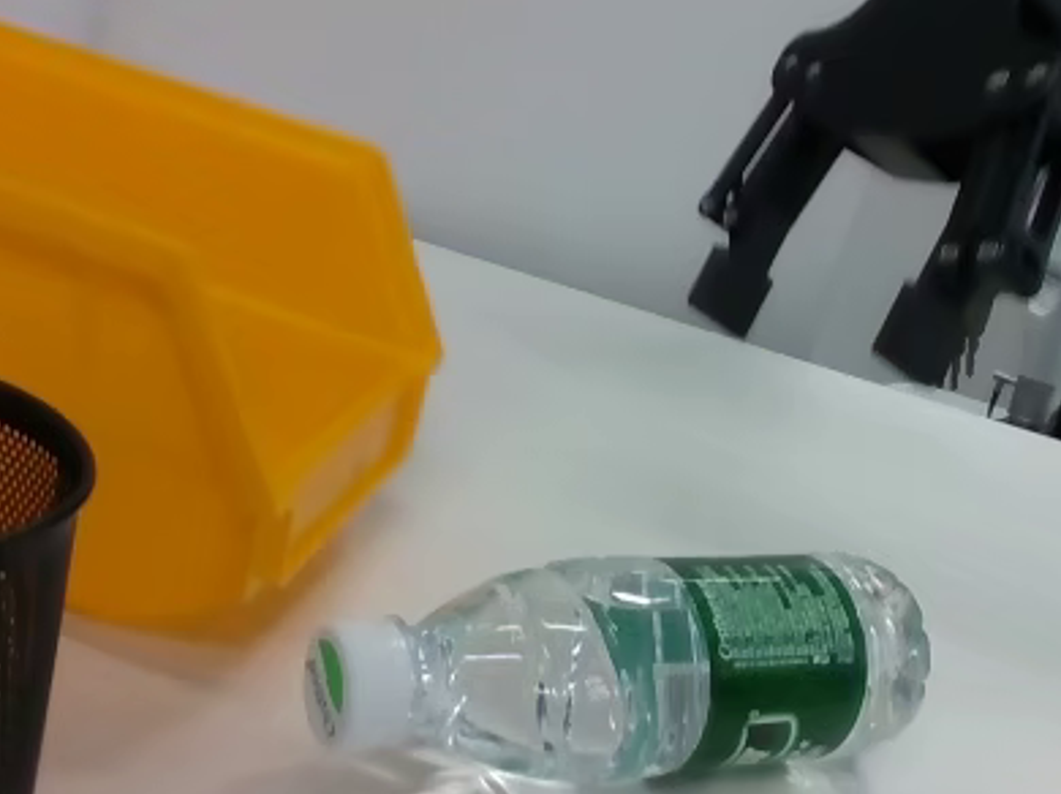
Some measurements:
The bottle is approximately 6 cm in width.
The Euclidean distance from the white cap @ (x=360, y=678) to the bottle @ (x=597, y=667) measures 6 cm.
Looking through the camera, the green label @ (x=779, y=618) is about 45 cm away.
